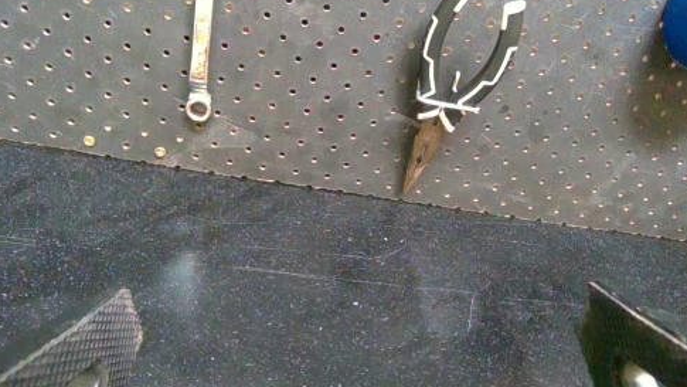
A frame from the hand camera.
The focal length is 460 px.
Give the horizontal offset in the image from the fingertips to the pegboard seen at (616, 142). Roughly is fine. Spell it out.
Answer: two hundred five millimetres to the right
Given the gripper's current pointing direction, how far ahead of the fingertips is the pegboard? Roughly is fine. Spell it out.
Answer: two hundred eighty-one millimetres
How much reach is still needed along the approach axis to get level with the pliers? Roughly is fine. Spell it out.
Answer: two hundred thirty-three millimetres
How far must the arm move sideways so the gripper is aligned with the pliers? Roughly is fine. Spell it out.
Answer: fifty-four millimetres to the right
